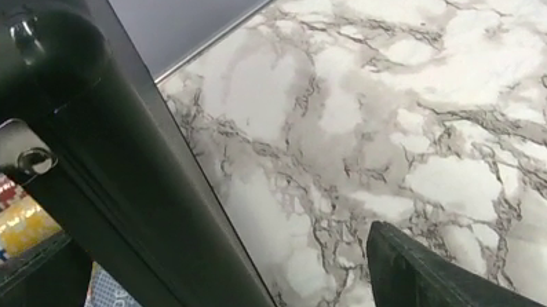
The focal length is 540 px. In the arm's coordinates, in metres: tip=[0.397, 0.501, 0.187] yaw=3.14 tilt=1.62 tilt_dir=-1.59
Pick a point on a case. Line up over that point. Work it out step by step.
Case: at (36, 73)
Spot straight below the gripper: (228, 238)
Error right in the image ~ -0.008 m
Error up in the image ~ -0.009 m (measured in the arm's xy plane; from this camera angle, the point appears above the landing spot)
Image right, in the arm's axes = (cos(yaw), sin(yaw)) = (cos(3.14), sin(3.14)) = (-1.000, 0.002)
Image up, in the arm's axes = (-sin(yaw), cos(yaw)) = (-0.002, -1.000)
Move = error right * image right + error up * image up = -0.008 * (-1.000, 0.002) + (-0.009) * (-0.002, -1.000) = (0.008, 0.009) m
New position = tip + move = (0.397, 0.501) + (0.008, 0.009) = (0.405, 0.510) m
Distance to move = sqrt(0.008**2 + 0.009**2) = 0.012 m
Lined up before the move (within 0.02 m)? 0.012 < 0.02, so yes
